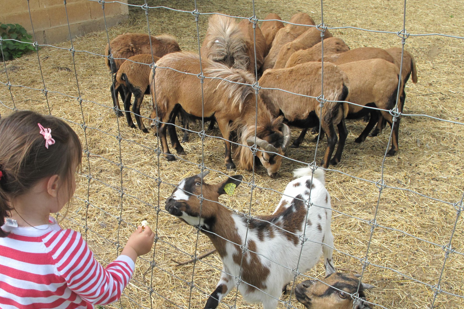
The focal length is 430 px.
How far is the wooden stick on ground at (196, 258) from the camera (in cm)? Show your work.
Opposite edges: (172, 261), (216, 250)
Real size: about 40.6 cm
Size in pixels = sqrt((216 - 172)^2 + (261 - 250)^2) = 45 px
Depth = focal length * real size / size in pixels = 430 * 40.6 / 45 = 388.0 cm
